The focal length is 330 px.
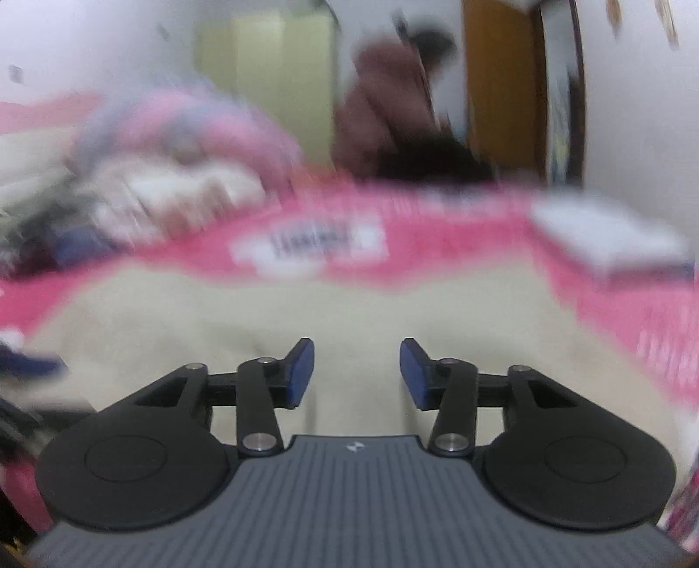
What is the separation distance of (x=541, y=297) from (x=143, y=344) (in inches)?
12.02

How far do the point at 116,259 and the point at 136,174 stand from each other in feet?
1.170

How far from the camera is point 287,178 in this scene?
93.5cm

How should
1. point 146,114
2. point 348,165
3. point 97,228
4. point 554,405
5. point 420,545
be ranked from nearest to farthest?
point 420,545 < point 554,405 < point 97,228 < point 146,114 < point 348,165

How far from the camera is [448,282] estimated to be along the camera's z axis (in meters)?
0.252

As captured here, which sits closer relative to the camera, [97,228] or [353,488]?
[353,488]

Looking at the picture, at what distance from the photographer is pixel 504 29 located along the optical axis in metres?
1.841

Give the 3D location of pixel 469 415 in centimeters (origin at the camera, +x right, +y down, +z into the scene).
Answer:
(2.5, 3.2, 6.5)

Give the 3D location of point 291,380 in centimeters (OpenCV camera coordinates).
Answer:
(-1.8, 3.1, 8.8)

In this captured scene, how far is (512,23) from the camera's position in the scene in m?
1.836

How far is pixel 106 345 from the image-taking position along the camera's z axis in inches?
7.97

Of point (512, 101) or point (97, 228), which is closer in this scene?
point (97, 228)

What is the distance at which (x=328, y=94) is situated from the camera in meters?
2.057

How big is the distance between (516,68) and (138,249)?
275.7 cm

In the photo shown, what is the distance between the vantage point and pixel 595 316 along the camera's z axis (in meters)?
0.269

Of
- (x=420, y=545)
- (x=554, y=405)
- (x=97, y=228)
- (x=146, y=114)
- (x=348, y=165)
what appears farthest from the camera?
(x=348, y=165)

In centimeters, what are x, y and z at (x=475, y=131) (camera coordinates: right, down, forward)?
(87.1, -101.7, 209.9)

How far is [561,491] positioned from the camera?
0.037 metres

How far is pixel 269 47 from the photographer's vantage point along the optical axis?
1911 millimetres

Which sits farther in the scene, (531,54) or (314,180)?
(531,54)

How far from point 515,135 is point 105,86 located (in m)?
2.851

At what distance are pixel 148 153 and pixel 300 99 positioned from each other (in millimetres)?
1605

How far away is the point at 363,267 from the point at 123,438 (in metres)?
0.372
